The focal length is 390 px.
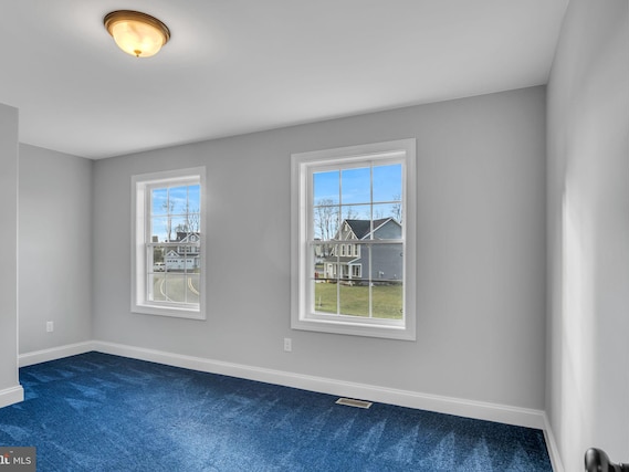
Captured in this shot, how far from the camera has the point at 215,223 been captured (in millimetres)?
4323

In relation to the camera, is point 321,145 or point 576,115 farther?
point 321,145

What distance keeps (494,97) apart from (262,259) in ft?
8.32

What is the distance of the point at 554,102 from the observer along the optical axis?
253 centimetres

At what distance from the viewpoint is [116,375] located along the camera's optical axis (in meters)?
4.12

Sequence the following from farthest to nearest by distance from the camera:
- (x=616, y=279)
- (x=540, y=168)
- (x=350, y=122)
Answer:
(x=350, y=122) → (x=540, y=168) → (x=616, y=279)

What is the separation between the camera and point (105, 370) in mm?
4283

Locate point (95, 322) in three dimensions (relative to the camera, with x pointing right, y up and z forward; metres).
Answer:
(-2.92, -1.15, 5.23)

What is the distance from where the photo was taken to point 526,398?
296cm

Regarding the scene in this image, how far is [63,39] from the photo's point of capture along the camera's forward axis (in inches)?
90.6

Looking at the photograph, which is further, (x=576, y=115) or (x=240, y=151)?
(x=240, y=151)

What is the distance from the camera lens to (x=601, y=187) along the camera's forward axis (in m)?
1.39

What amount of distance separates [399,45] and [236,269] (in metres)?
2.69

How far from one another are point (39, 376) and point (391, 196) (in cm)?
408

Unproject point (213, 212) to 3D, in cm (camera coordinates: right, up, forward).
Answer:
(-111, 26, 433)

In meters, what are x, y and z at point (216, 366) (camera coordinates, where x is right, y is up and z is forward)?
(-1.06, -1.40, 4.22)

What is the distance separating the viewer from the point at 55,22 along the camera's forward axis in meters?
2.13

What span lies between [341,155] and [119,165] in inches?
122

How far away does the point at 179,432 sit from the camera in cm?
285

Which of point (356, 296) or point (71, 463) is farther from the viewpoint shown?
point (356, 296)

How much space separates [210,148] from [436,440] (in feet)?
11.6

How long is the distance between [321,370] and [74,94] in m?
3.17

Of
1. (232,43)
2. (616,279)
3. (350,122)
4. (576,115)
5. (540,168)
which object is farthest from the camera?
(350,122)
